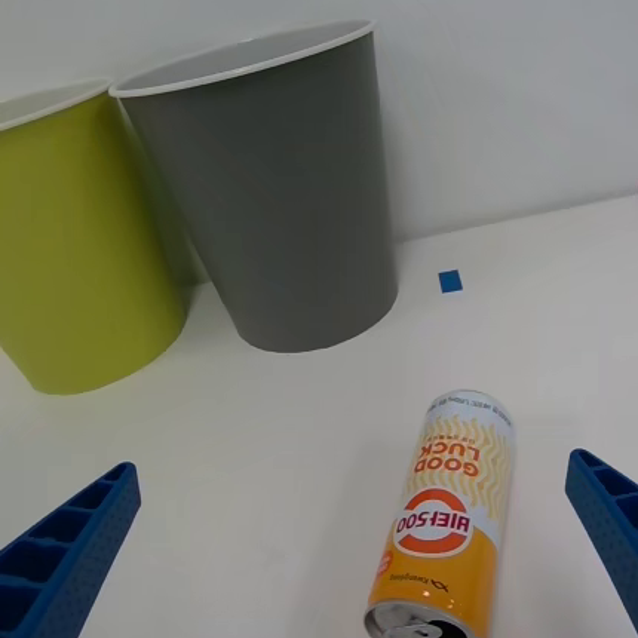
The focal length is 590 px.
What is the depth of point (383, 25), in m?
0.528
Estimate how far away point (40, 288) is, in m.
0.457
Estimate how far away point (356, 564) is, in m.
0.313
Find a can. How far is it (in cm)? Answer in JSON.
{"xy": [433, 589], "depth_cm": 23.8}
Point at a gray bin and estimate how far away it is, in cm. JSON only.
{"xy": [281, 174], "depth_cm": 40.2}
